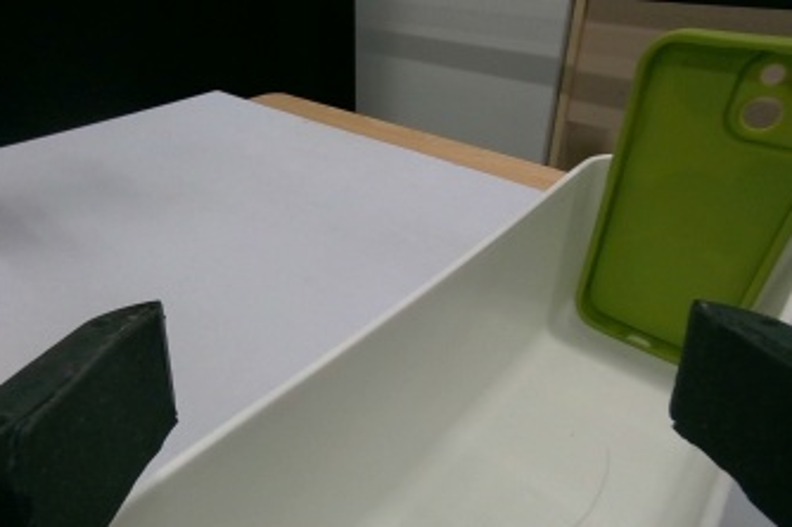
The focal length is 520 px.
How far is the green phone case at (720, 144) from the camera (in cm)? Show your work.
Real size ≈ 15.2 cm
Endpoints: (619, 338), (776, 37)
Size in pixels = √((776 - 619)² + (338 - 37)²) = 339 px
Depth = focal length × real size / size in pixels = 520 × 15.2 / 339 = 23.3 cm
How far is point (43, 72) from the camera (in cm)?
100.6
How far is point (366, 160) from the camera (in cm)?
50.1
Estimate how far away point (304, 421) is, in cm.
14.5
